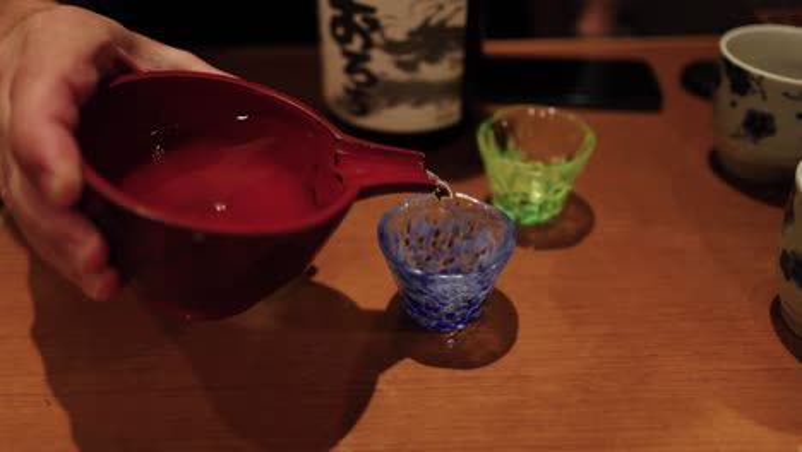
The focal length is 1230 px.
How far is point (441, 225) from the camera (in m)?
0.584
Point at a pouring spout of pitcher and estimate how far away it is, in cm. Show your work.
Position in the image: (383, 168)
Edges: (338, 156), (439, 182)
Apparent size = √((439 - 338)² + (182 - 156)²) = 104 px
Actual size ≈ 4.5 cm
Distance from the camera = focal length × actual size / apparent size = 1230 × 4.5 / 104 = 53.2 cm
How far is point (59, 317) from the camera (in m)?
0.572
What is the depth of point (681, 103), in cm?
73.7
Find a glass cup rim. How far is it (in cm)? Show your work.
Position in the image: (418, 273)
Edges: (377, 235), (514, 240)
Apparent size = √((514 - 377)² + (240 - 235)²) = 137 px
Actual size ≈ 6.2 cm
Distance from the camera = focal length × actual size / apparent size = 1230 × 6.2 / 137 = 55.7 cm
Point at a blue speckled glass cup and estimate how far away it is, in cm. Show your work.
Position in the image: (446, 255)
Edges: (439, 329), (449, 197)
Apparent size = √((449 - 439)² + (329 - 197)²) = 132 px
Actual size ≈ 6.2 cm
Distance from the camera = focal length × actual size / apparent size = 1230 × 6.2 / 132 = 57.8 cm
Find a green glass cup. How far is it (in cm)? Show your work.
Position in the image: (533, 160)
Edges: (516, 221), (549, 107)
Apparent size = √((549 - 516)² + (221 - 107)²) = 119 px
Actual size ≈ 6.3 cm
Distance from the camera = focal length × actual size / apparent size = 1230 × 6.3 / 119 = 65.1 cm
